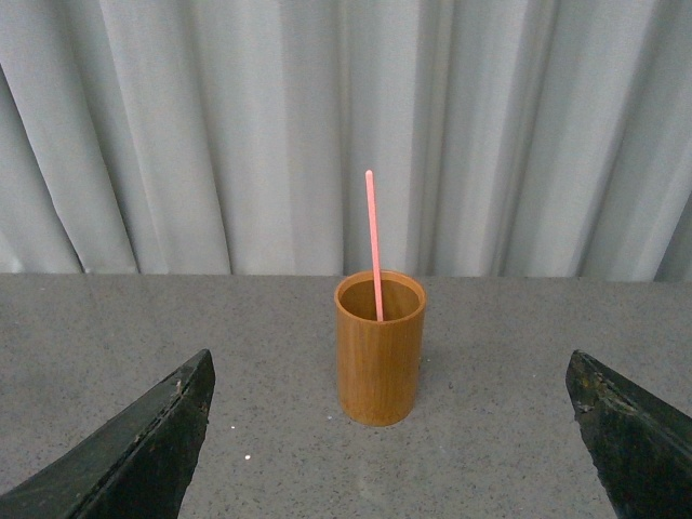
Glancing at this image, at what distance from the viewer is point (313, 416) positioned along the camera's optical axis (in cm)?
42.7

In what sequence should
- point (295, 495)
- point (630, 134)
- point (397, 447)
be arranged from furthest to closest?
1. point (630, 134)
2. point (397, 447)
3. point (295, 495)

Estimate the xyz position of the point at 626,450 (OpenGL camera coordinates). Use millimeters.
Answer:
(53, -35, -81)

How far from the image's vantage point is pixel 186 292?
2.015ft

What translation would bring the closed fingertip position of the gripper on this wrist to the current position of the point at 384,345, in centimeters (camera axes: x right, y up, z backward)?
(2.4, -4.5, -26.1)

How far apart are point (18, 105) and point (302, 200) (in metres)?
0.359

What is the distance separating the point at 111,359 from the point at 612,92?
674 millimetres

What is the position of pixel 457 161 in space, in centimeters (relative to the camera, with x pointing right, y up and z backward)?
(15.7, 14.6, -60.6)

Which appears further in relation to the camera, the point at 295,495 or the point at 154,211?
the point at 154,211

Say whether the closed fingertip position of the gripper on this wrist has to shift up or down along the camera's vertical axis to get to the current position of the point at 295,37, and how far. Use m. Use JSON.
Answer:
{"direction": "up", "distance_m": 0.277}

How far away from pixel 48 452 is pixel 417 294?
37.2 centimetres

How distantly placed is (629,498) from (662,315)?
612mm

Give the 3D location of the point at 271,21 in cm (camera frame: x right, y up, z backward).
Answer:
(-8.2, 26.9, -47.1)

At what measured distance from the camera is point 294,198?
58.0 centimetres

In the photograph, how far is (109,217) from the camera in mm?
611

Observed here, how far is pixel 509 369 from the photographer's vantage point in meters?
0.482

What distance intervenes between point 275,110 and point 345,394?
34.4 centimetres

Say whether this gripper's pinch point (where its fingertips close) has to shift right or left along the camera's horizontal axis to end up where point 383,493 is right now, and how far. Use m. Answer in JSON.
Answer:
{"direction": "right", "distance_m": 0.023}

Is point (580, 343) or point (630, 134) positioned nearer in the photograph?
point (580, 343)

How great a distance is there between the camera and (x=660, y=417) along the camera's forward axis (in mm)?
75

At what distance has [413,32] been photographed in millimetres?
483

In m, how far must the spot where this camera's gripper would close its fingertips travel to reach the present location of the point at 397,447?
0.334

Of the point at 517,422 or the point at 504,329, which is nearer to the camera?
the point at 517,422

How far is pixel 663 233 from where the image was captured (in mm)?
608

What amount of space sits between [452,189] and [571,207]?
166 mm

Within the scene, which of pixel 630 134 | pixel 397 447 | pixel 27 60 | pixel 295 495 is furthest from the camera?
pixel 630 134

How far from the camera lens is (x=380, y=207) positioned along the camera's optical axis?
2.002ft
